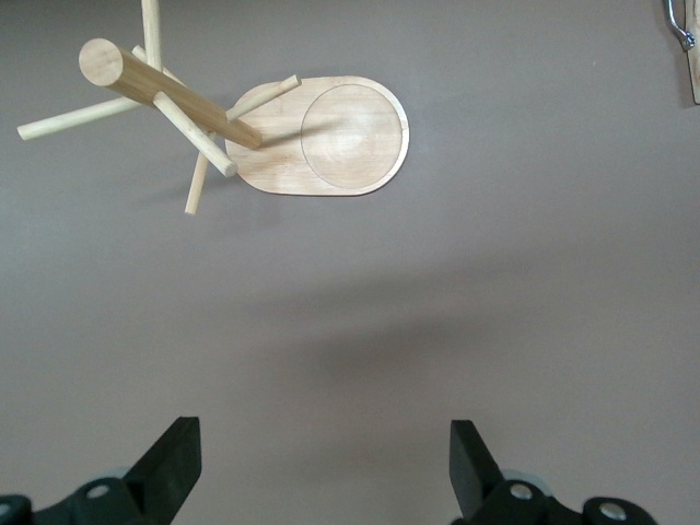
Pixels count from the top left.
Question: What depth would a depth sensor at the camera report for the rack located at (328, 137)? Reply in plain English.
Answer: Maybe 50.0 centimetres.

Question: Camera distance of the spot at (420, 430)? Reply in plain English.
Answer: 55.7 centimetres or so.

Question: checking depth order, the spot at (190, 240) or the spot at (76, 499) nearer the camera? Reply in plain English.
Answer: Looks like the spot at (76, 499).

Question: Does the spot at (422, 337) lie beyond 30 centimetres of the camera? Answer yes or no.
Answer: Yes.

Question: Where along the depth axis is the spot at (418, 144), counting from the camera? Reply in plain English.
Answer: 50.2 centimetres or so.

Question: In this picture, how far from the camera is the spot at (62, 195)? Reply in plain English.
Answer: Its depth is about 53.4 centimetres.

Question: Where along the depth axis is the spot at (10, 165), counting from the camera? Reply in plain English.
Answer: The camera is 53.1 centimetres from the spot at (10, 165).

